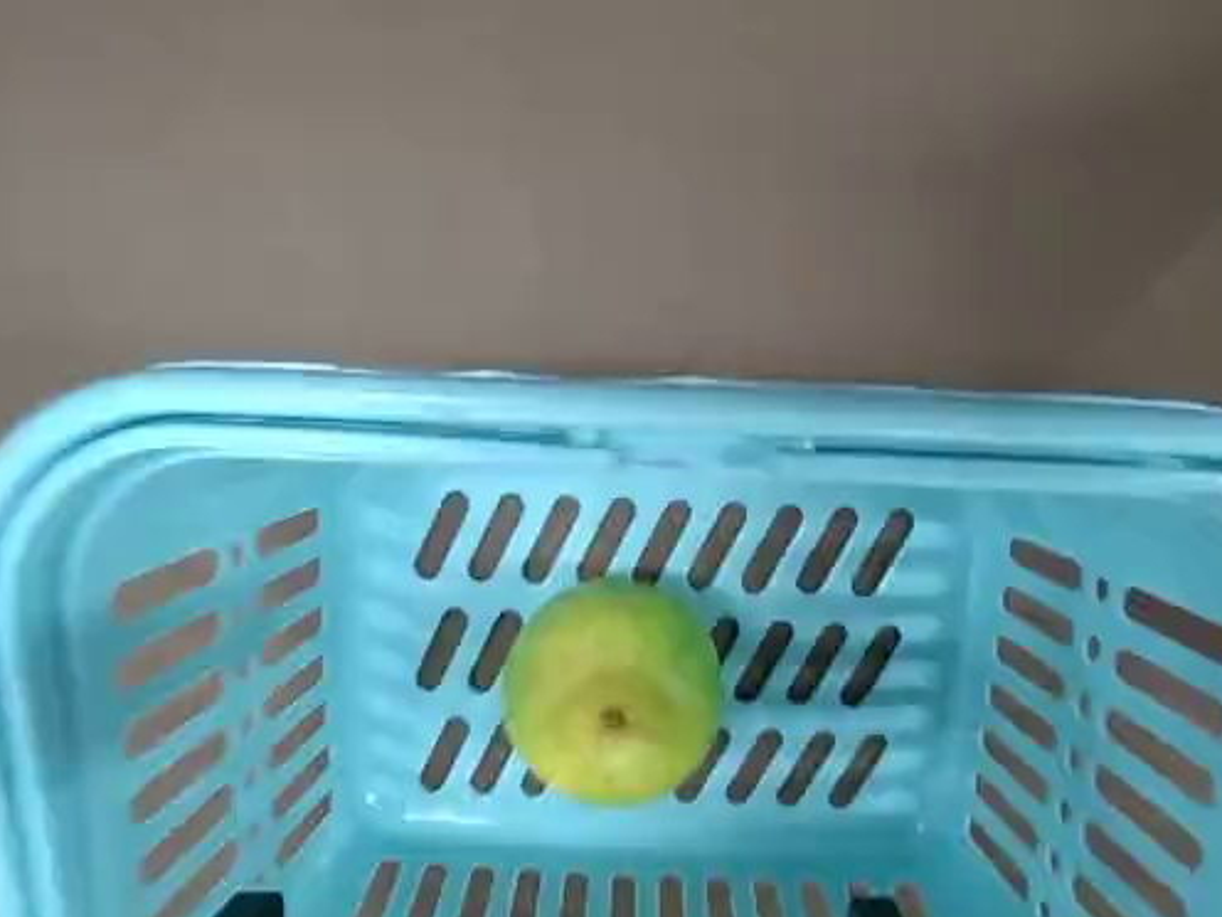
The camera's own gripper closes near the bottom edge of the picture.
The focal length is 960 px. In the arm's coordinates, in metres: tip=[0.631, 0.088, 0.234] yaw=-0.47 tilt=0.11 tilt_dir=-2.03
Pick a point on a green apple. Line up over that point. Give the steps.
Green apple: at (612, 688)
Spot straight below the gripper: (606, 628)
Offset right in the picture ≈ 0.002 m
Offset up in the picture ≈ -0.020 m
Picture right, in the arm's axes = (cos(yaw), sin(yaw)) = (cos(-0.47), sin(-0.47)) = (0.892, -0.453)
Picture up, in the arm's axes = (-sin(yaw), cos(yaw)) = (0.453, 0.892)
Move = offset right · picture right + offset up · picture up = 0.002 · (0.892, -0.453) + (-0.020) · (0.453, 0.892) = (-0.007, -0.019) m
New position = tip + move = (0.631, 0.088) + (-0.007, -0.019) = (0.624, 0.069) m
Length of the move = √((-0.007)² + (-0.019)²) = 0.02025 m
Lined up to begin with (within 0.02 m)? 0.02025 ≥ 0.02, so no
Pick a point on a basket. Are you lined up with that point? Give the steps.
Basket: at (619, 410)
Spot straight below the gripper: (606, 628)
Offset right in the picture ≈ 0.007 m
Offset up in the picture ≈ 0.077 m
Picture right, in the arm's axes = (cos(yaw), sin(yaw)) = (cos(-0.47), sin(-0.47)) = (0.892, -0.453)
Picture up, in the arm's axes = (-sin(yaw), cos(yaw)) = (0.453, 0.892)
Move = offset right · picture right + offset up · picture up = 0.007 · (0.892, -0.453) + 0.077 · (0.453, 0.892) = (0.041, 0.066) m
New position = tip + move = (0.631, 0.088) + (0.041, 0.066) = (0.672, 0.154) m
Length of the move = √(0.041² + 0.066²) = 0.078 m
Lined up (within 0.02 m)? 0.078 ≥ 0.02, so no
